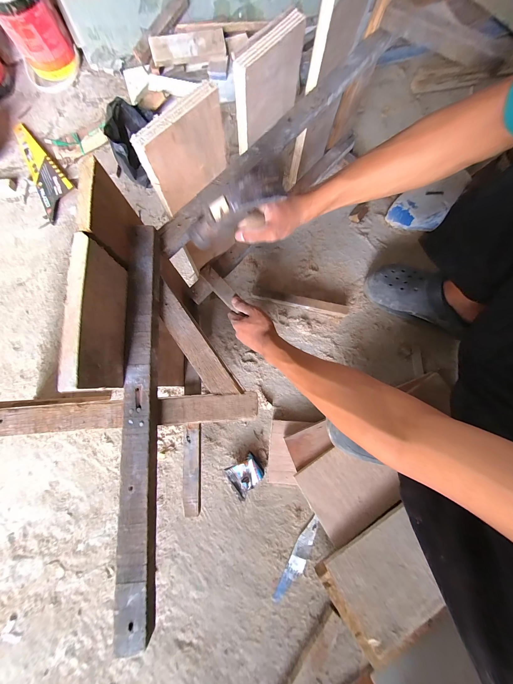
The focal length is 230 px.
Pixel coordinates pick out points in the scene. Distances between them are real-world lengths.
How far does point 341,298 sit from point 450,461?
45.6 centimetres

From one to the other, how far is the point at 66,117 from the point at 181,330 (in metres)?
0.880

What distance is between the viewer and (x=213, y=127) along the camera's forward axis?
268 millimetres

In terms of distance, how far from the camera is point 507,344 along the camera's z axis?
0.320 metres

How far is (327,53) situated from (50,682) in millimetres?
1178

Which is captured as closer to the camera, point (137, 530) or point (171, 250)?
point (137, 530)

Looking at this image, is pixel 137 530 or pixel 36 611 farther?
pixel 36 611

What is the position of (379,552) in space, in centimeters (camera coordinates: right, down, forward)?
(22.5, 38.3, 41.3)

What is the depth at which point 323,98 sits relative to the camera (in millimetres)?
361

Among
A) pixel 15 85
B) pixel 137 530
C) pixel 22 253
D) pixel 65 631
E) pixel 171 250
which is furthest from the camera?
pixel 15 85

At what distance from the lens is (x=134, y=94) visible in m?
0.685

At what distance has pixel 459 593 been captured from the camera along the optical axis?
0.178 metres

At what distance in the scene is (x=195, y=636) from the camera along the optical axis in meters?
0.439

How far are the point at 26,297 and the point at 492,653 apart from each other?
89.2 cm

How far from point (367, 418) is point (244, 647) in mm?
558

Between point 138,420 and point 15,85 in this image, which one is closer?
point 138,420

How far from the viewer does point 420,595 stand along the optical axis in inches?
15.38

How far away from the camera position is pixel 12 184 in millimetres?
608

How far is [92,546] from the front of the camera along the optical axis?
46.9cm

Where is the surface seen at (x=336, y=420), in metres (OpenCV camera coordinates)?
(0.096, 0.093, 0.270)

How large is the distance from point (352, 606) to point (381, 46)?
3.177 ft

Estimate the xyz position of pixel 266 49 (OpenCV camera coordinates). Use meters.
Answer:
(0.012, -0.335, 0.259)

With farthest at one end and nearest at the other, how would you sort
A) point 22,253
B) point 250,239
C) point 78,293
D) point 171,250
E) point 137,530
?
point 22,253
point 250,239
point 171,250
point 137,530
point 78,293
